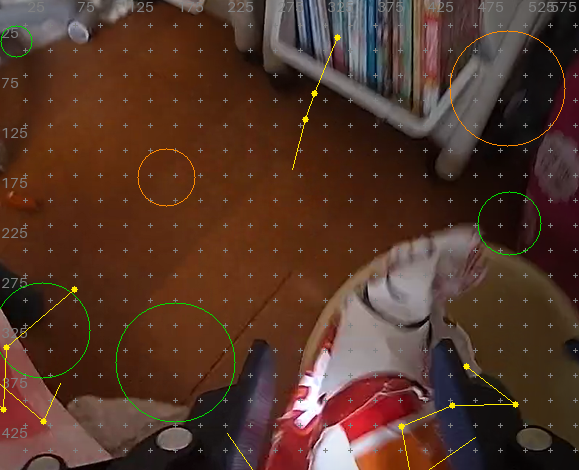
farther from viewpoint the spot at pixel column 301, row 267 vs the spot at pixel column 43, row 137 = spot at pixel column 43, row 137
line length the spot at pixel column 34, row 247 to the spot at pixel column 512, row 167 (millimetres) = 676
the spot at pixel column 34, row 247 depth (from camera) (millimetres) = 550
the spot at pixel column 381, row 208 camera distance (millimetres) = 567
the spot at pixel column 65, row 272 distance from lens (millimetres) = 535
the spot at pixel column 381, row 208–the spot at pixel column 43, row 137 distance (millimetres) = 524
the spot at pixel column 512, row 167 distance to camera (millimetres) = 592
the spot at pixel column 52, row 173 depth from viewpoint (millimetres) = 601
